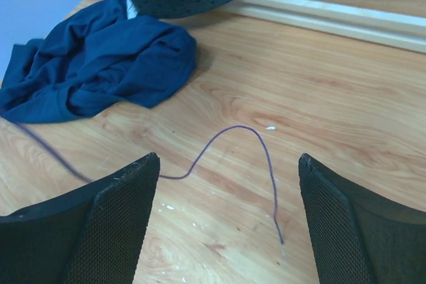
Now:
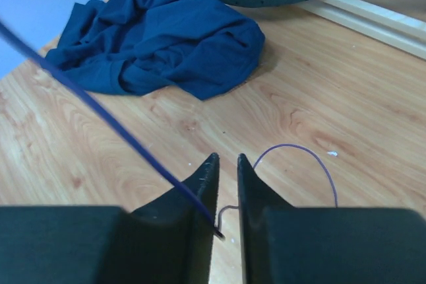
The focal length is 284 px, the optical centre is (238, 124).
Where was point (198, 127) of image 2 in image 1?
[149, 132]
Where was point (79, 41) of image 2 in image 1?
[23, 78]
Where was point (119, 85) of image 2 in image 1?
[68, 111]
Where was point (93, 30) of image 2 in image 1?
[34, 65]
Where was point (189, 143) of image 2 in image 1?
[143, 149]
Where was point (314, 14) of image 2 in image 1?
[238, 14]
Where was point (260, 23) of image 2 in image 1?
[192, 30]
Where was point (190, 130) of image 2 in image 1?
[143, 137]
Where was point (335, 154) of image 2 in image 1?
[273, 128]
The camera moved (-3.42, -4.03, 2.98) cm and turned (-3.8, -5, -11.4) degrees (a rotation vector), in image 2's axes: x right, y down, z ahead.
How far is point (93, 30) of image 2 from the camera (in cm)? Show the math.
In image 1: (34, 65)
Lens distortion: small
Corrected for the turn = (34, 65) rotated by (3.8, 5, 11.4) degrees = (82, 13)
Disparity in y = 13 - 30 = -17 px
Pixels from centre = 13 - 124 = -111 px
Depth = (focal length * move down - pixels from centre * move ahead) / disparity = (284 * (-4.03) - (-111) * 2.98) / (-17) = (-1144.52 - (-330.78)) / (-17) = -813.74 / (-17) = 47.9 cm
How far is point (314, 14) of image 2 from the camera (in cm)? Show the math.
In image 1: (238, 14)
Lens distortion: small
Corrected for the turn = (238, 14) rotated by (3.8, 5, 11.4) degrees = (288, -4)
Disparity in x = 288 - 314 = -26 px
Pixels from centre = 288 - 238 = 50 px
Depth = (focal length * move right - pixels from centre * move ahead) / disparity = (284 * (-3.42) - 50 * 2.98) / (-26) = (-971.28 - 149) / (-26) = -1120.28 / (-26) = 43.1 cm
